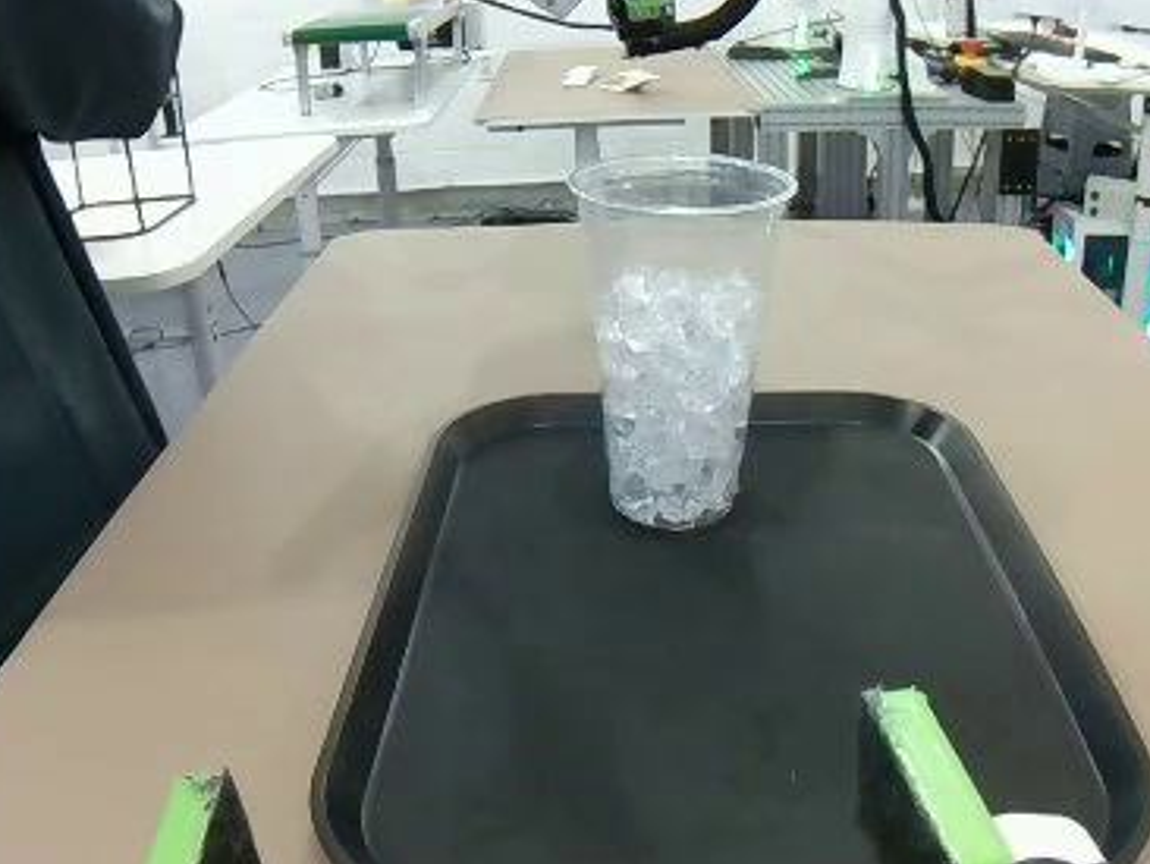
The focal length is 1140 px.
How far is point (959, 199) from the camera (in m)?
2.52
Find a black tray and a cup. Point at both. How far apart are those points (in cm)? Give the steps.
Black tray: pixel (595, 721), depth ≈ 38.2 cm
Cup: pixel (680, 227), depth ≈ 41.7 cm
Difference in the image plane ≈ 17.8 cm
Depth difference = 41.7 - 38.2 = 3.5 cm
Straight-line distance = sqrt(difference in the image plane^2 + depth difference^2) = sqrt(17.8^2 + 3.5^2) = 18.1 cm
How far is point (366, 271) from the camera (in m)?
0.85
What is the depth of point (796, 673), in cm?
39.5
